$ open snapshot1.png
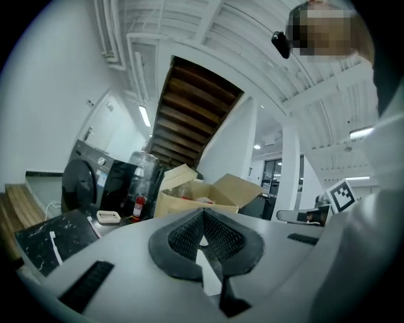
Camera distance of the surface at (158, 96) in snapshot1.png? 179.2 centimeters.
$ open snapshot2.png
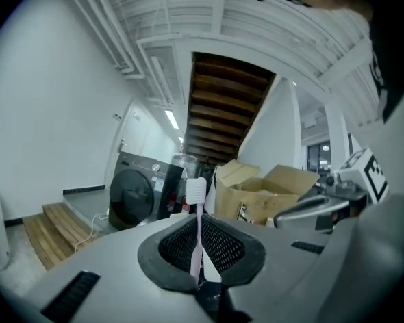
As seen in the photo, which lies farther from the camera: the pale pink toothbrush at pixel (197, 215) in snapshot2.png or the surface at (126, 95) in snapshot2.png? The surface at (126, 95) in snapshot2.png.
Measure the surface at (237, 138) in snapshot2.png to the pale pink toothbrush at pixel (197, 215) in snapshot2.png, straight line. 236.9 centimeters.
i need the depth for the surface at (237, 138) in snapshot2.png 225.4 centimeters.
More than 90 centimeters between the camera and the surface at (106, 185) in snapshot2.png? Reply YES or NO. YES.
